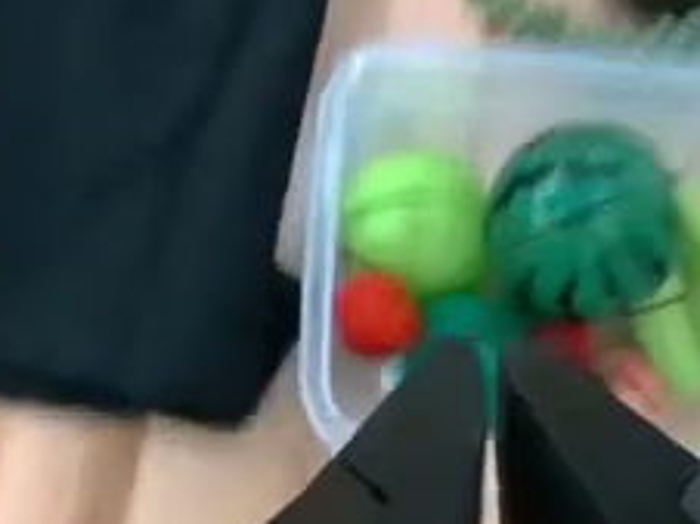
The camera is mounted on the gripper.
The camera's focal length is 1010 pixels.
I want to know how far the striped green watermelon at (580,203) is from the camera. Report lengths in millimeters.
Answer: About 294 millimeters.
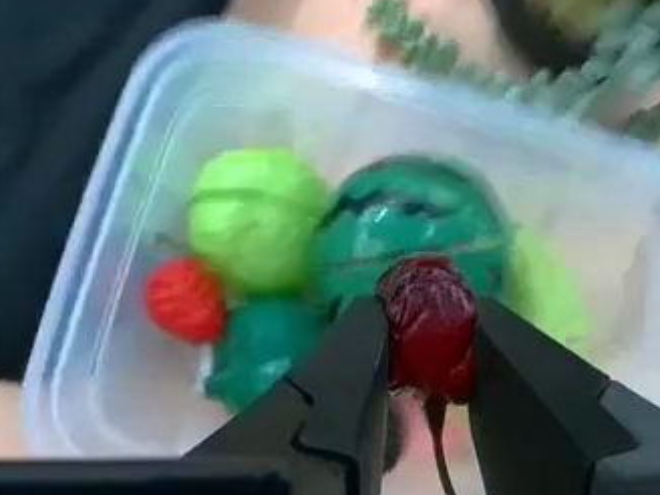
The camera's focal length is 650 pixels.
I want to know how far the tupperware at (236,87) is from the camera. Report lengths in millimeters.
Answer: About 187 millimeters.
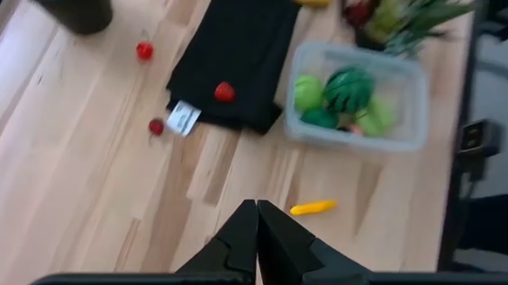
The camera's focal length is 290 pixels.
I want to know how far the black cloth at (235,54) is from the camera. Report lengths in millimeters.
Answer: About 442 millimeters.
